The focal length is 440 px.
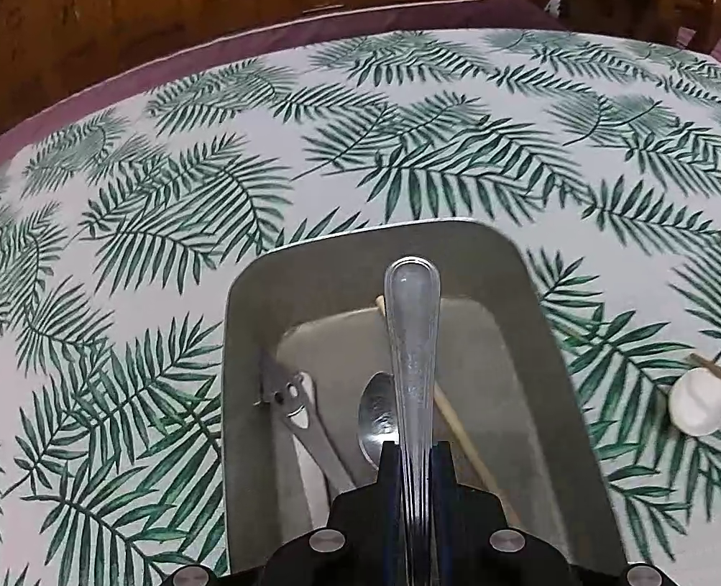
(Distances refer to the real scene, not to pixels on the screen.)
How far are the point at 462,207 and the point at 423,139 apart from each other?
3.41 inches

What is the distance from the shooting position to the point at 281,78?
17.62 inches

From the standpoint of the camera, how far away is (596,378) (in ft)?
0.62

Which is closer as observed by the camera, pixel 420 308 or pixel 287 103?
pixel 420 308

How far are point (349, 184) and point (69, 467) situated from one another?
0.25 meters

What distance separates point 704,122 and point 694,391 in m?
0.35

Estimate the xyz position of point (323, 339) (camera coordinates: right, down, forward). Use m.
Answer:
(-0.019, 0.023, 0.221)

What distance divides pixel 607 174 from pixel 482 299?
0.539ft

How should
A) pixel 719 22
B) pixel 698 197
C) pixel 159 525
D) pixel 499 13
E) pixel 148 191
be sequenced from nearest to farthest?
pixel 159 525 < pixel 698 197 < pixel 148 191 < pixel 719 22 < pixel 499 13

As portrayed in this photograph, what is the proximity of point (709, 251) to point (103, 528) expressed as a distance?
1.315ft

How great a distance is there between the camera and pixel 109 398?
22.2 centimetres

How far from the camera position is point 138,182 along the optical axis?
1.177 feet

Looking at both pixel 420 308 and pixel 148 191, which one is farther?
pixel 148 191

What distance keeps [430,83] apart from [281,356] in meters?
0.31

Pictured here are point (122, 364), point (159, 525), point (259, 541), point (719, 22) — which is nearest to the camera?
point (259, 541)

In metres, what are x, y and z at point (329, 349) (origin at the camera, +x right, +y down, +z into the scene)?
(-0.015, 0.028, 0.216)

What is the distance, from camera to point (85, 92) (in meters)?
0.97

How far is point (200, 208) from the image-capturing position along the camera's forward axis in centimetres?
31.2

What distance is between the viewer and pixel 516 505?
15.9 cm

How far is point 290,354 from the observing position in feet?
0.72

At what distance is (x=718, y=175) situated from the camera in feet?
0.92

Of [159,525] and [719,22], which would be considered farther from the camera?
[719,22]

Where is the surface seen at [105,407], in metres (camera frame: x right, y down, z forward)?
(-0.149, 0.060, 0.218)
